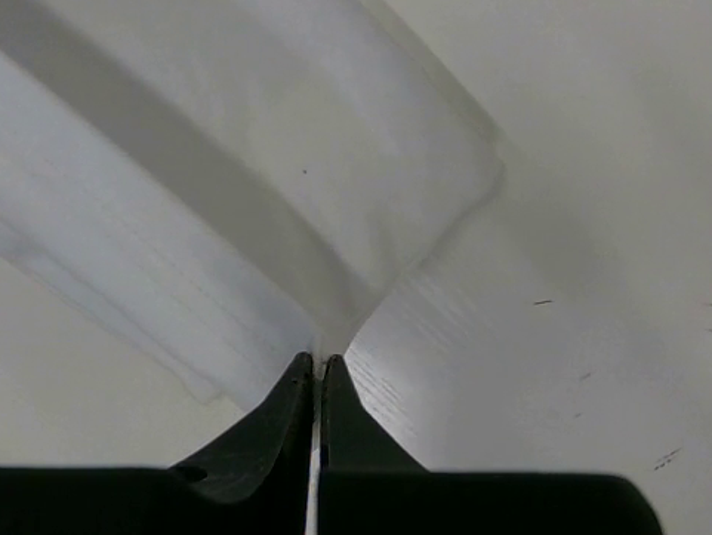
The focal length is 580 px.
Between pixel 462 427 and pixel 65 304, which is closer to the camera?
pixel 65 304

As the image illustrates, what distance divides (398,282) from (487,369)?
62mm

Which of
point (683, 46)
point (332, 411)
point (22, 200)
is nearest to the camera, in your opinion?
point (332, 411)

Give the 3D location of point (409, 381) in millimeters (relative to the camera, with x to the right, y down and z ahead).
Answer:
(25, 54, 273)

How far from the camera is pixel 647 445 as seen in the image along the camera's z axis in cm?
29.0

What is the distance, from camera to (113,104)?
0.235 m

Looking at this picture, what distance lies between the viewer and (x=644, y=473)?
0.297m

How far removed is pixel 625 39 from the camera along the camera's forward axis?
0.698 feet

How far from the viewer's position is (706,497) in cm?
30.4

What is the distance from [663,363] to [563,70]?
0.145 m

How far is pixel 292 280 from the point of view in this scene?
26.3cm

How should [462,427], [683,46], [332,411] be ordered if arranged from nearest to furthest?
[332,411], [683,46], [462,427]

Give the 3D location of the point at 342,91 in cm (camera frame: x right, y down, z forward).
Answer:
(-0.5, -6.9, 23.2)

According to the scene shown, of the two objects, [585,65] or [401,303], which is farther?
[401,303]

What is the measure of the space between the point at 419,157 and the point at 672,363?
154 millimetres

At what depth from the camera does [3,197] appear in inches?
9.67

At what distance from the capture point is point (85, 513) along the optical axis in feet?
0.103

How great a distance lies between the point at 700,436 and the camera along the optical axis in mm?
287

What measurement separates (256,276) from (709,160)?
0.627 feet

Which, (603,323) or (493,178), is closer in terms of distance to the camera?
(493,178)

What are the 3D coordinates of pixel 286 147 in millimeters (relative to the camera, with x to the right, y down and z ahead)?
(-29, -50, 244)

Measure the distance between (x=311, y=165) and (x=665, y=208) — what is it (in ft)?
0.479

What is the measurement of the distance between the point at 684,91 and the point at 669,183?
1.39 inches
